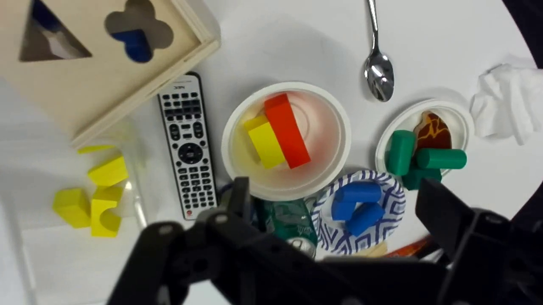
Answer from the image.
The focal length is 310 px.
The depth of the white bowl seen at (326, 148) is 0.399 metres.
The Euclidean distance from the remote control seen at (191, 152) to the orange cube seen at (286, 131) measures 0.122 metres.
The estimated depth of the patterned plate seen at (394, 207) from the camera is 0.477 metres.
